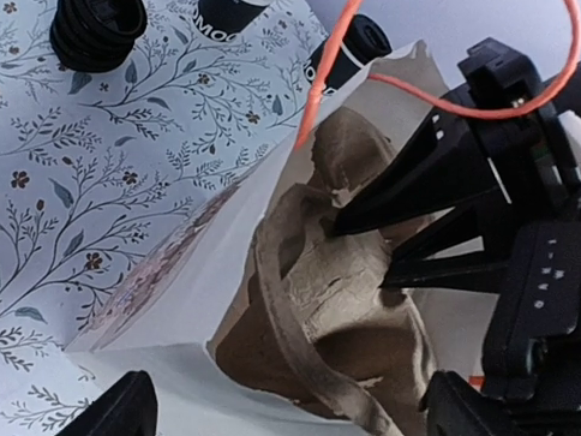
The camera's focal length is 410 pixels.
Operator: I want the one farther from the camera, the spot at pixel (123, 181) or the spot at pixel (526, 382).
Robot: spot at pixel (123, 181)
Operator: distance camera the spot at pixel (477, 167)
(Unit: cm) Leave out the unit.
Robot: 12.9
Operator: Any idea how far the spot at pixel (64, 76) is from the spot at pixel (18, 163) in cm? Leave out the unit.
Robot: 10.6
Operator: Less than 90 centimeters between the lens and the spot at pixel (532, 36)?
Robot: Yep.
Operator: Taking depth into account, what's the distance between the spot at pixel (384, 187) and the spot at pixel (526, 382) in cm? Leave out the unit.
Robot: 11.2
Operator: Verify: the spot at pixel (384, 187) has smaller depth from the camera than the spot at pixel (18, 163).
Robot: Yep.
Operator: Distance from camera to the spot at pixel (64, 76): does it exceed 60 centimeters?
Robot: Nope.
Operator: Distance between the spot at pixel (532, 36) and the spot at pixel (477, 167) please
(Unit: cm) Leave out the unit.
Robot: 53.5
